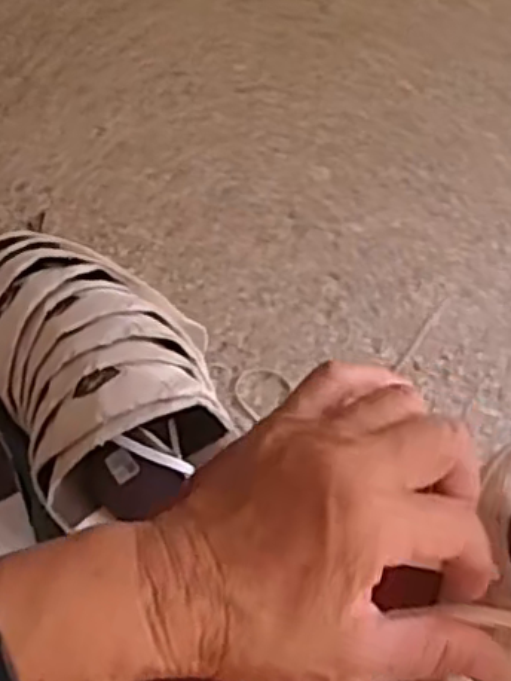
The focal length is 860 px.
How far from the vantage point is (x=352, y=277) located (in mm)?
964

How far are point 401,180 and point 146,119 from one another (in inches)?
12.88

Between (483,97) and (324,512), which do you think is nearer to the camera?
(324,512)

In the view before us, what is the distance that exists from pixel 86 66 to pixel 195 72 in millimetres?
147

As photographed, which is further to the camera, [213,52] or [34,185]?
[213,52]

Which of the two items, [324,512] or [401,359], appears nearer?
[324,512]

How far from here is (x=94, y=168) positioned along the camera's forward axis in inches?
40.67

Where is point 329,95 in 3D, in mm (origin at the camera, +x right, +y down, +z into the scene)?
(94, -318, 1105)

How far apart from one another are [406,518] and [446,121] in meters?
0.88

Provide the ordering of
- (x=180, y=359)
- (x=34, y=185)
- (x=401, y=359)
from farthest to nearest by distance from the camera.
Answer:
1. (x=34, y=185)
2. (x=401, y=359)
3. (x=180, y=359)

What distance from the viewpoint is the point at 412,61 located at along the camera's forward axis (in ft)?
3.74

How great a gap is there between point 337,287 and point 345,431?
0.65 m

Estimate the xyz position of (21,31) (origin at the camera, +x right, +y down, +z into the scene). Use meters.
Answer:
(-0.323, -0.428, 1.137)

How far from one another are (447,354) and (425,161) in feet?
0.85

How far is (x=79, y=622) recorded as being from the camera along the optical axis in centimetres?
28.0

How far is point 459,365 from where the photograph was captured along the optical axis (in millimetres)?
917

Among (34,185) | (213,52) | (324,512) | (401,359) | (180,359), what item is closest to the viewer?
(324,512)

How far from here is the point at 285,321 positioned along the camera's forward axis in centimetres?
93.2

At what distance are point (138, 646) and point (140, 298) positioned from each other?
526mm

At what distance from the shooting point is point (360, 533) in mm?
283

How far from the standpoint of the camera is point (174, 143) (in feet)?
3.46

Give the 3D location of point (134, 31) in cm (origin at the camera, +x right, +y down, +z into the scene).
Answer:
(-16.8, -43.0, 115.5)

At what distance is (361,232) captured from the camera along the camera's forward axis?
99.3 centimetres
